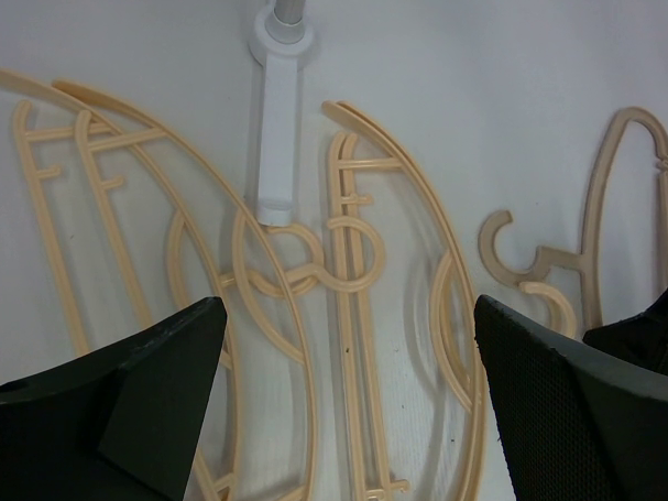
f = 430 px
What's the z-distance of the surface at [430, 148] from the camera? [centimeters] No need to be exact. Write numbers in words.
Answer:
Forty-two centimetres.
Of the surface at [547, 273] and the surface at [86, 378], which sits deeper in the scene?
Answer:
The surface at [547, 273].
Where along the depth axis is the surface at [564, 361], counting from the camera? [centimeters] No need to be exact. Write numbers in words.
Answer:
Nine centimetres.
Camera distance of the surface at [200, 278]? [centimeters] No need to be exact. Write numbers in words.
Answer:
Thirty-five centimetres.
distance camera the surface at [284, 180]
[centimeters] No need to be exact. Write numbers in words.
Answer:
Thirty-six centimetres.
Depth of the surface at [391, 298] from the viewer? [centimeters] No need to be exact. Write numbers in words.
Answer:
Thirty-eight centimetres.
